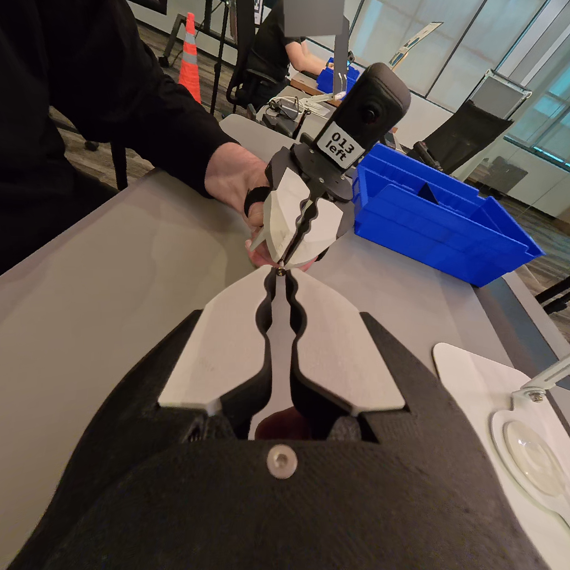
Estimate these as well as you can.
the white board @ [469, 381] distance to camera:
12 in
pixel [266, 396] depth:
3 in
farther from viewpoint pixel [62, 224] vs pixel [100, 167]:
Pixel [100, 167]
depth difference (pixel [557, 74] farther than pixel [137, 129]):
129 in
